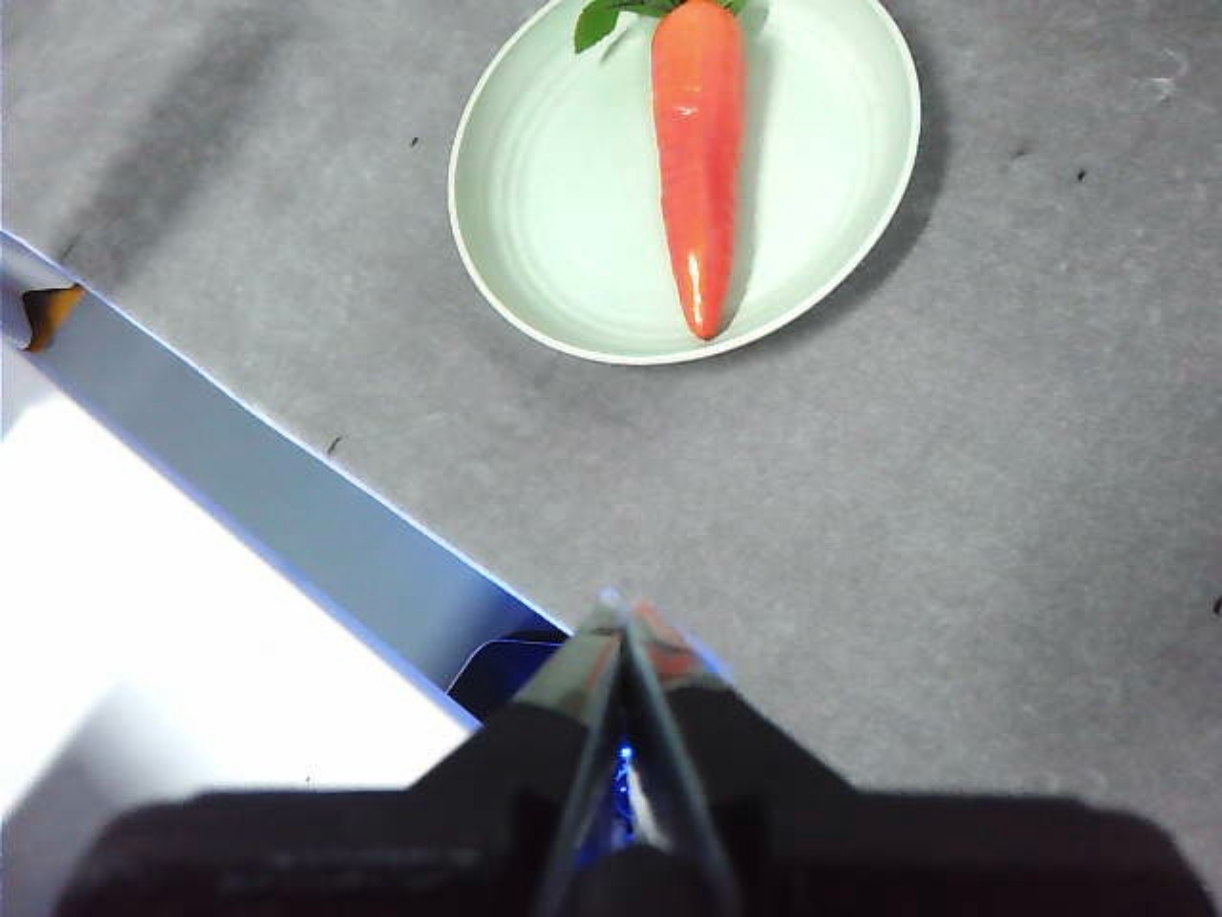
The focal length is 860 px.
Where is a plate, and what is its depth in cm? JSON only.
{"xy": [554, 161], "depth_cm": 40.3}
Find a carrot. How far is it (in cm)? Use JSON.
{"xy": [697, 39], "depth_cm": 35.6}
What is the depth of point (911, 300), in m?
0.34
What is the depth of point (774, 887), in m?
0.06
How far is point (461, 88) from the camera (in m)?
0.43
